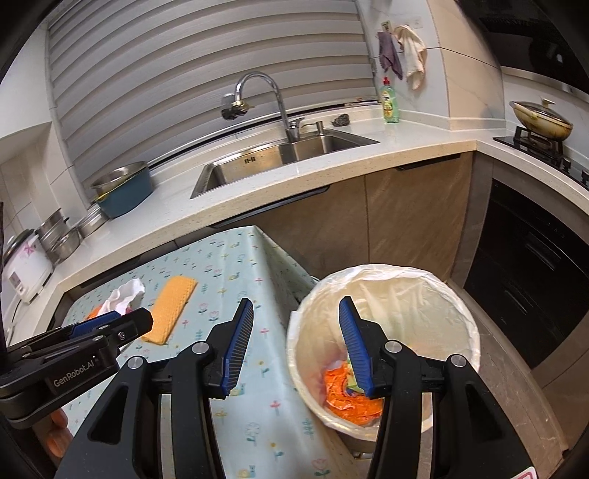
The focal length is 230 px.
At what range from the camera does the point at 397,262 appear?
78.3 cm

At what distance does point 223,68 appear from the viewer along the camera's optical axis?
0.744 m

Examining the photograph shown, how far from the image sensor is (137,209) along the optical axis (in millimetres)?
683

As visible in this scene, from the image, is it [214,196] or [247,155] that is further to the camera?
[247,155]

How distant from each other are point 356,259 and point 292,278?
23.4cm

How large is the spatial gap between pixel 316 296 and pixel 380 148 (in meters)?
0.470

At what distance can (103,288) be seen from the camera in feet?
1.514

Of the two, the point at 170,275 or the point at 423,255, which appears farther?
the point at 423,255

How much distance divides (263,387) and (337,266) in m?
0.524

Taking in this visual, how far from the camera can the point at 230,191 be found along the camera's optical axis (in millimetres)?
519

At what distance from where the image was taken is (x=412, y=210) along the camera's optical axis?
663 mm

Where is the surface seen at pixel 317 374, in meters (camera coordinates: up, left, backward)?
(-0.183, -0.031, -0.295)

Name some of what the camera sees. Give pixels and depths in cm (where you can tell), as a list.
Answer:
- wok [541, 118]
- bin [387, 268]: 32.7 cm

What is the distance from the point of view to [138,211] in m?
0.656

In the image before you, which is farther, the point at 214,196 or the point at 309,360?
the point at 214,196

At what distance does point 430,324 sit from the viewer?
0.309 metres

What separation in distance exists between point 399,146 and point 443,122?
1.258 feet

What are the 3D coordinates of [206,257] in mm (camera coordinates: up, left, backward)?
(-19, 182, -442)
